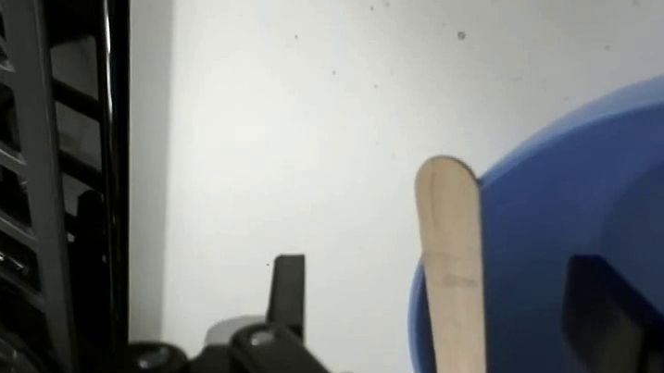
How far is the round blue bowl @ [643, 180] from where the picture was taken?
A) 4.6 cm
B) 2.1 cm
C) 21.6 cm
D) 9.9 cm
C
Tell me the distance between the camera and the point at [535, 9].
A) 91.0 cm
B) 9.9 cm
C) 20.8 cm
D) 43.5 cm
C
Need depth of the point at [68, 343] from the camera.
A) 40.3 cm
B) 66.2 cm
A
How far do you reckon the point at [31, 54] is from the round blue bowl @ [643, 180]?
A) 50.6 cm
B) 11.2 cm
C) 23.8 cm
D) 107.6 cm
C
